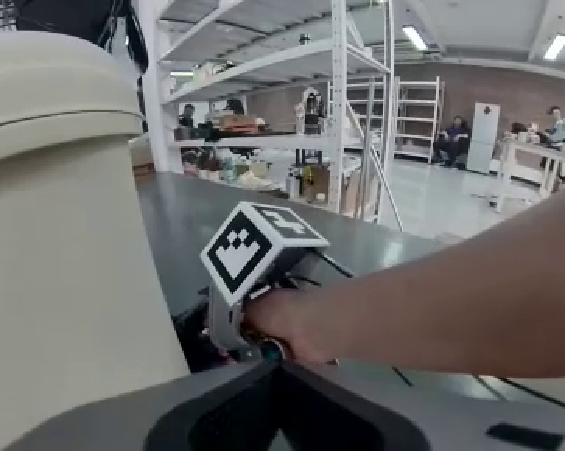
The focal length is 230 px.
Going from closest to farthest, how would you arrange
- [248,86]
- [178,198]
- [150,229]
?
[150,229] < [178,198] < [248,86]

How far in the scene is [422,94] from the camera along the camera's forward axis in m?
4.77

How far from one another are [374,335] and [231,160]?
89.92 inches

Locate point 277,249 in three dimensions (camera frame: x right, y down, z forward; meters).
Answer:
(-0.003, 0.016, 0.160)

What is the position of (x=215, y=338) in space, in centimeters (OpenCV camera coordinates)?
(-5.6, 9.4, 17.8)

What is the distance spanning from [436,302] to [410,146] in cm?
636.2

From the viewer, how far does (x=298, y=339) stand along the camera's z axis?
0.549 feet

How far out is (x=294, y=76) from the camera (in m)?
1.48

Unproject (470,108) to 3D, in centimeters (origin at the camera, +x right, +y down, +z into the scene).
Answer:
(424.8, -272.1, 427.9)

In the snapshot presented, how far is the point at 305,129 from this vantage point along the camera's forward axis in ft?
5.20

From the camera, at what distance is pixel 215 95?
2022mm

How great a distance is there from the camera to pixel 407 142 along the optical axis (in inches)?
210.75

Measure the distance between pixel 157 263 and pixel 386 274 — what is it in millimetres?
708

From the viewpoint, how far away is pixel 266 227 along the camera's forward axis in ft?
0.56

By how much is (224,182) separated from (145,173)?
96.3cm

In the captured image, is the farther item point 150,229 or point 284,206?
point 284,206

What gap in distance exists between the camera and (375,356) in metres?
0.14

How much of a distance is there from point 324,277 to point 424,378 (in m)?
0.32

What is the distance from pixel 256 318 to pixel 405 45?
20.792 feet

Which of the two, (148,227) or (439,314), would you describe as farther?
(148,227)

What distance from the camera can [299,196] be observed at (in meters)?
1.67

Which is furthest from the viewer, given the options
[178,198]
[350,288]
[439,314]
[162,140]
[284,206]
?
[162,140]

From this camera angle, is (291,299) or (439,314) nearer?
(439,314)
